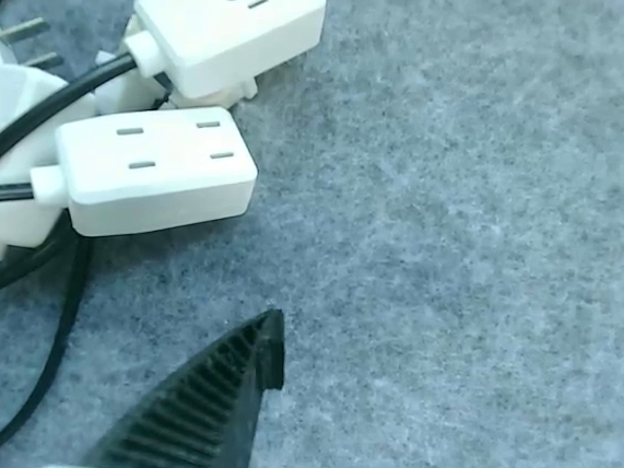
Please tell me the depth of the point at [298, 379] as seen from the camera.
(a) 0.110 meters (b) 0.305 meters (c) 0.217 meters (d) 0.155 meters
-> d
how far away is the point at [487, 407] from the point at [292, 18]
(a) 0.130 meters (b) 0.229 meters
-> a
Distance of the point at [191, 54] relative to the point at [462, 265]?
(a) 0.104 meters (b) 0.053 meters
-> a
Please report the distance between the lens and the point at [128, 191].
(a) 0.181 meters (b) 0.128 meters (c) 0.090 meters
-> b
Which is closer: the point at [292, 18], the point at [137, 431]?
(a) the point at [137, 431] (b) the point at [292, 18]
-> a
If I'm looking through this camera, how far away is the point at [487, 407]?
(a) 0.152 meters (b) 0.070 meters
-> a
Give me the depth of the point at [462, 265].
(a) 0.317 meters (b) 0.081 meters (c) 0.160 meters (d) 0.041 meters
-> c
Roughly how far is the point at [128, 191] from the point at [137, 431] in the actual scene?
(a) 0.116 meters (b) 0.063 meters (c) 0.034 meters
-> b
